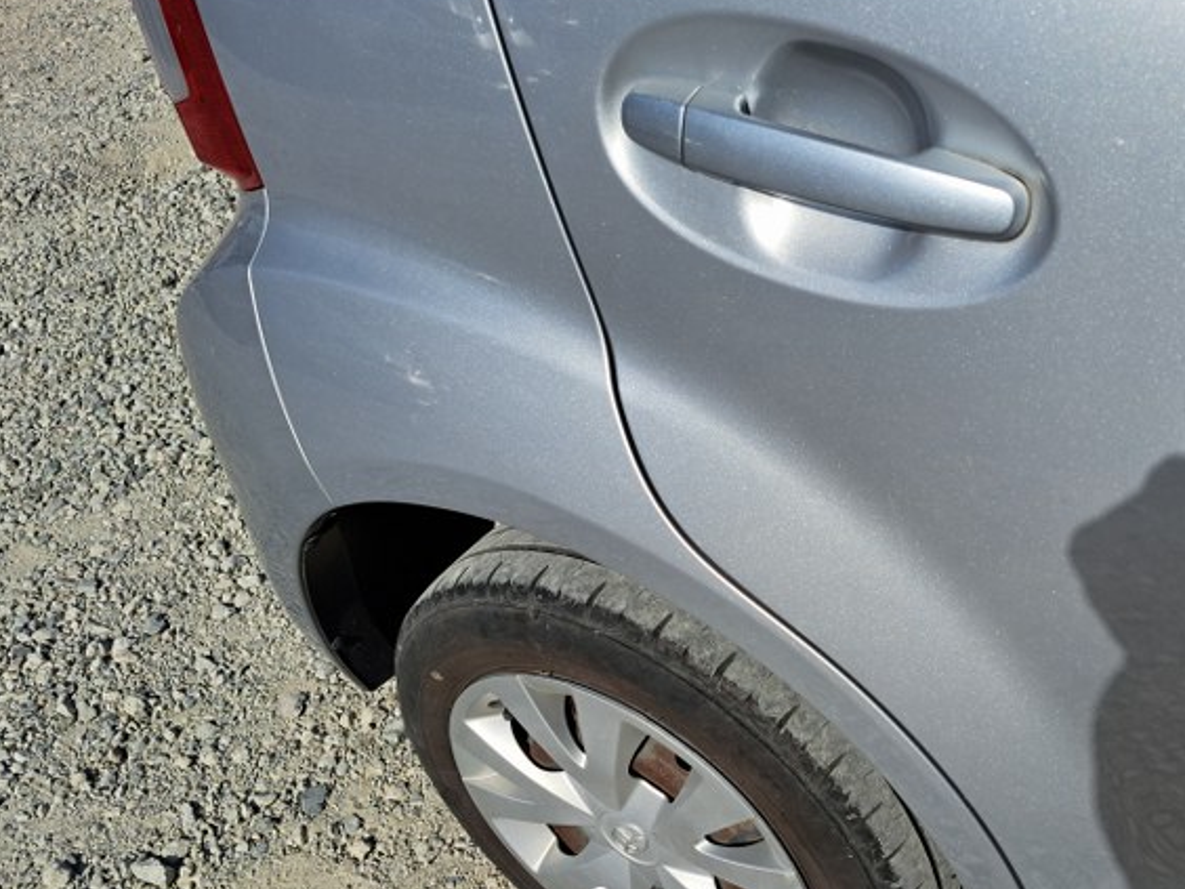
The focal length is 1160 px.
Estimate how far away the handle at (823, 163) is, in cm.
55.1
